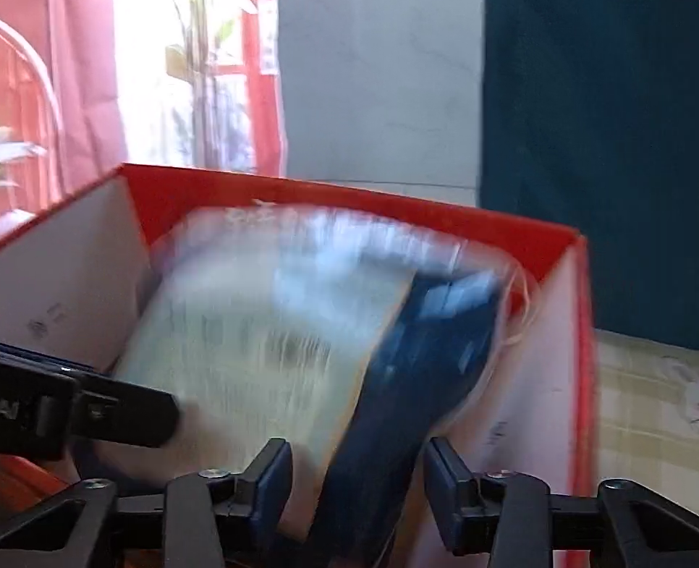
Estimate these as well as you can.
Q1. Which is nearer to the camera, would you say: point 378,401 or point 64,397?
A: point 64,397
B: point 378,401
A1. A

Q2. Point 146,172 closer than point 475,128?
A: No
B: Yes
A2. B

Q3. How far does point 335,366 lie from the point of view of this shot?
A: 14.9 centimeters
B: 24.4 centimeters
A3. A

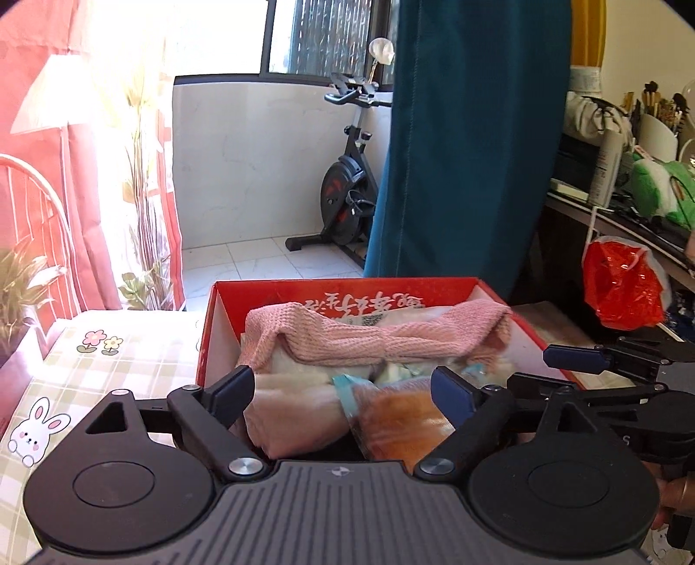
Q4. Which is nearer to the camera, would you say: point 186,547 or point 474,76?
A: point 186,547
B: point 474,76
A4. A

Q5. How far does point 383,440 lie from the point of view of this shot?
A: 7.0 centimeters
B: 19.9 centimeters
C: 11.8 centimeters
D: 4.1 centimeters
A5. B

